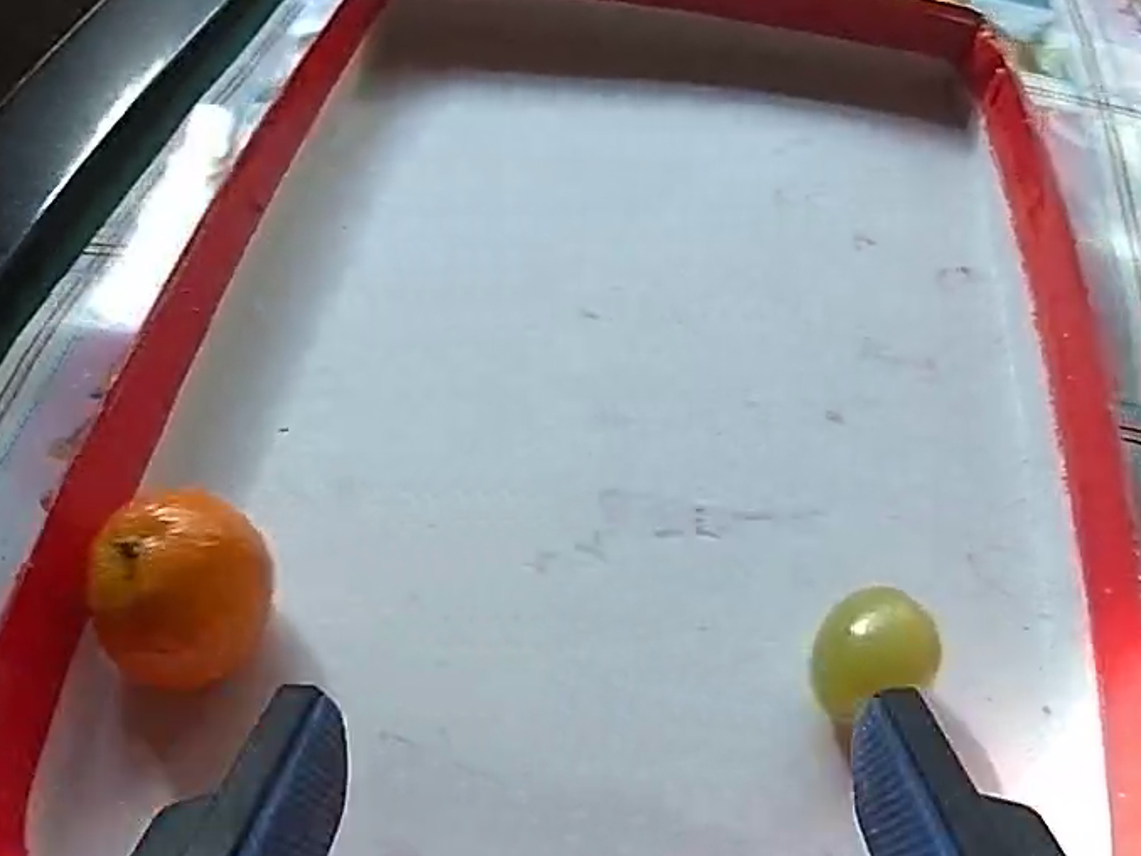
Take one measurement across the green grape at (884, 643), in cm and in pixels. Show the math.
Physical size: about 2.6 cm
Endpoints: (814, 700), (926, 610)
Apparent size = sqrt((926 - 814)^2 + (700 - 610)^2) = 144 px
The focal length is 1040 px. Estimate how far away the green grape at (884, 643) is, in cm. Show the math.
Distance from the camera = focal length * physical size / apparent size = 1040 * 2.6 / 144 = 18.8 cm
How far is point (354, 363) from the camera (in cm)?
23.9
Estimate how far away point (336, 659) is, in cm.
19.3
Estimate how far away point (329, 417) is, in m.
0.23
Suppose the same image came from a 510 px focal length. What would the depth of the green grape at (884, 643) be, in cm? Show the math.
Distance from the camera = focal length * physical size / apparent size = 510 * 2.6 / 144 = 9.2 cm
